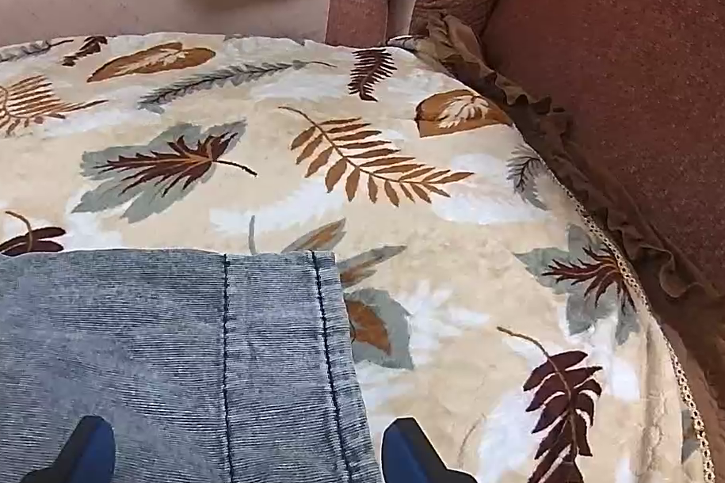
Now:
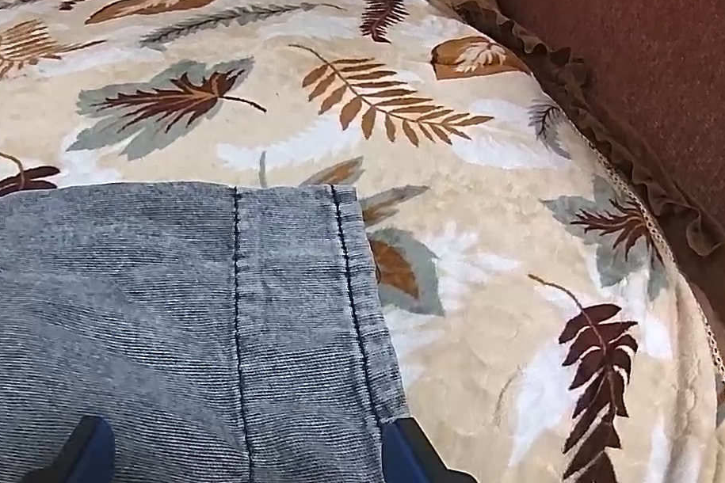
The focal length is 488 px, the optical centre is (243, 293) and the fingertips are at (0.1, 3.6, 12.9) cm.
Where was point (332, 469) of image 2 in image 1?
out of view
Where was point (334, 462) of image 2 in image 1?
out of view
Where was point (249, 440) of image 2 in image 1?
[234, 481]
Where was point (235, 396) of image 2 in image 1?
[223, 443]
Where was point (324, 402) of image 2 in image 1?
[300, 448]
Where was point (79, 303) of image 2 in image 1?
[86, 359]
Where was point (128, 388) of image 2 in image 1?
[129, 436]
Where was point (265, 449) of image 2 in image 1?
out of view
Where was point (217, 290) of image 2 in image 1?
[208, 350]
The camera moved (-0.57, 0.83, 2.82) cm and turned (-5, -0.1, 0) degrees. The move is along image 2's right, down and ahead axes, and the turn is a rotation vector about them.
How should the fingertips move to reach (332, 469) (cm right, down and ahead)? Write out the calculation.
In image 1: out of view, so can't triangulate
Depth: about 16.4 cm
Right of the camera: about 3.2 cm
Down from the camera: about 6.3 cm
Offset = (right, down, depth) - fingertips = (3.2, 6.3, 16.4) - (0.1, 3.6, 12.9) = (3.1, 2.7, 3.5) cm
Is that point where the fingertips would close? no
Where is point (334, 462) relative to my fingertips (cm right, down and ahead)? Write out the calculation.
In image 1: out of view, so can't triangulate
Depth: about 16.5 cm
Right of the camera: about 3.3 cm
Down from the camera: about 6.0 cm
Offset = (right, down, depth) - fingertips = (3.3, 6.0, 16.5) - (0.1, 3.6, 12.9) = (3.2, 2.4, 3.6) cm
Is that point where the fingertips would close? no
